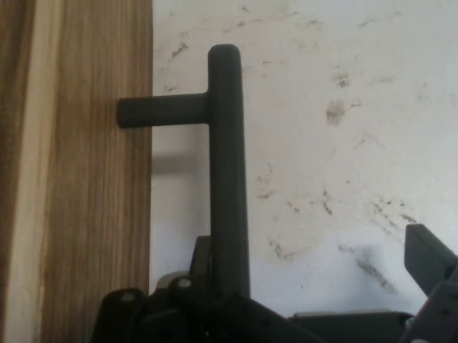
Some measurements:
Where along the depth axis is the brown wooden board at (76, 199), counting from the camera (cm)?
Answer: approx. 14.7 centimeters
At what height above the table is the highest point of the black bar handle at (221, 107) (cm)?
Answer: approx. 7.0 centimeters
